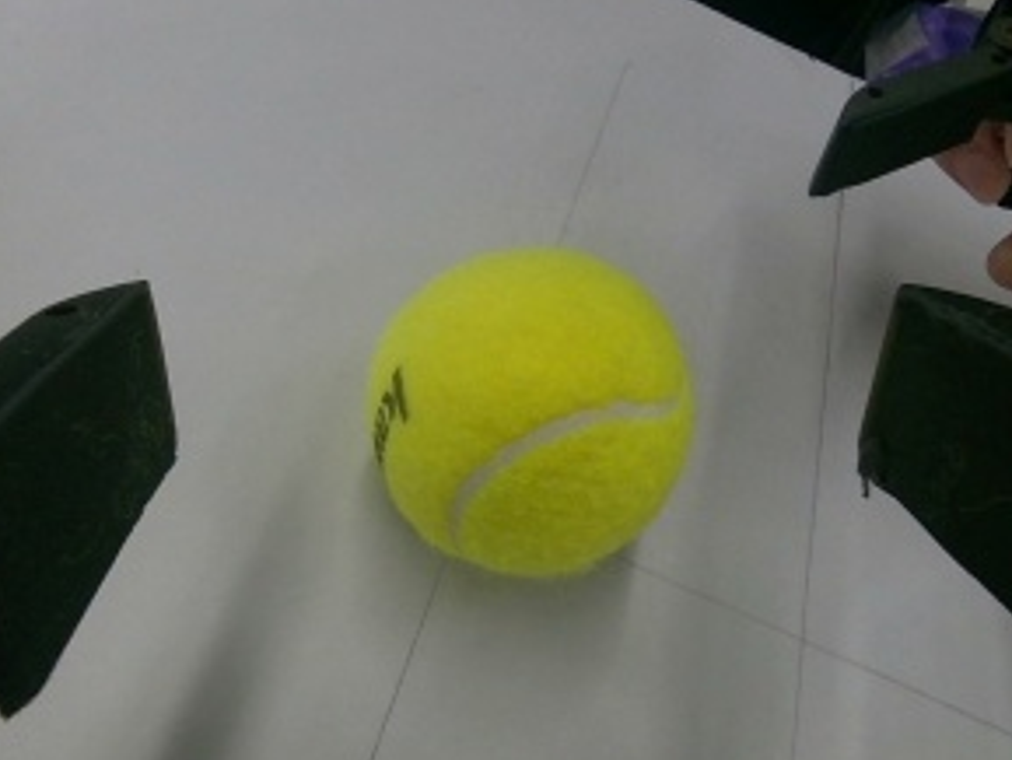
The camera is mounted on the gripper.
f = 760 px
**how wide would u say the ball is**
6.1 centimetres

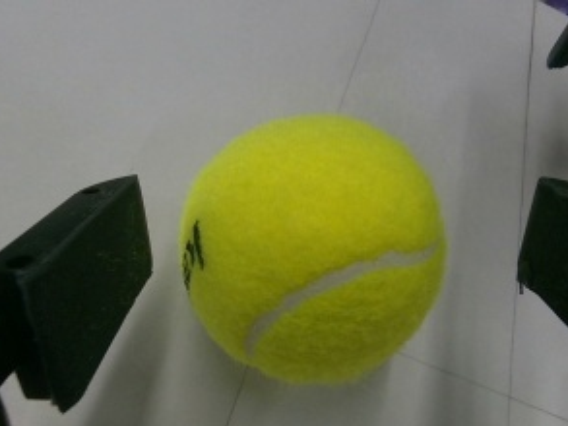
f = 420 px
**how wide would u say the tennis ball is**
5.8 centimetres

